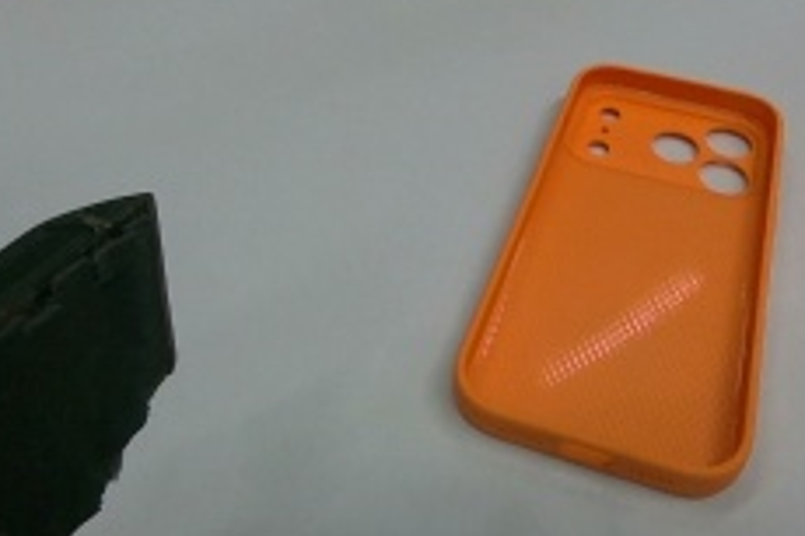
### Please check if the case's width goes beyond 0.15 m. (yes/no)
No

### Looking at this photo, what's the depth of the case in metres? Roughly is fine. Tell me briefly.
Maybe 0.22 m.

